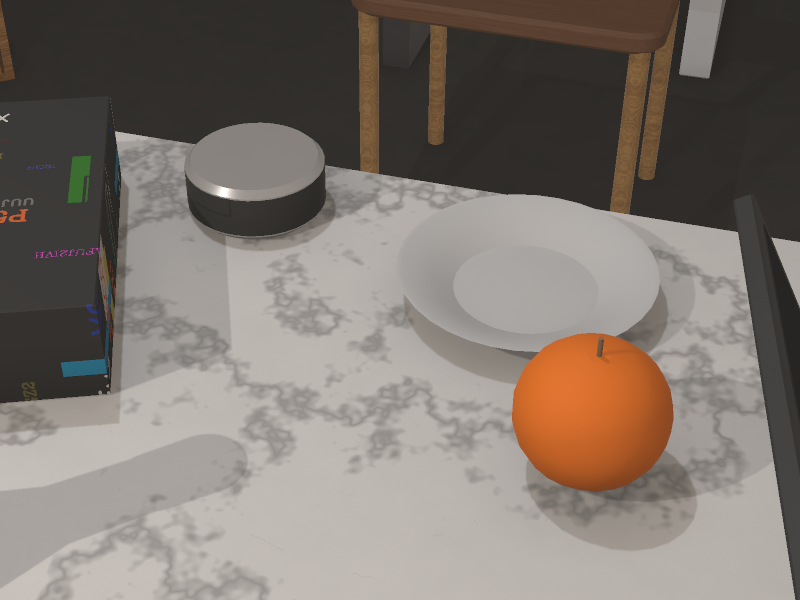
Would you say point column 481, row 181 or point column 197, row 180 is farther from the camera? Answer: Point column 481, row 181
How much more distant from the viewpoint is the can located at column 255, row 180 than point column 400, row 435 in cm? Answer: 11.9 centimetres
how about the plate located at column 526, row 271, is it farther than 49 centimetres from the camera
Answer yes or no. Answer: Yes
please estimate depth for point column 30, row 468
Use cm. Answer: 65.5 centimetres
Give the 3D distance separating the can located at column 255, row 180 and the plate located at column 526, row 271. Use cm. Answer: 16.8 centimetres
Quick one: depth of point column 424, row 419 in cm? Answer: 68.5 centimetres
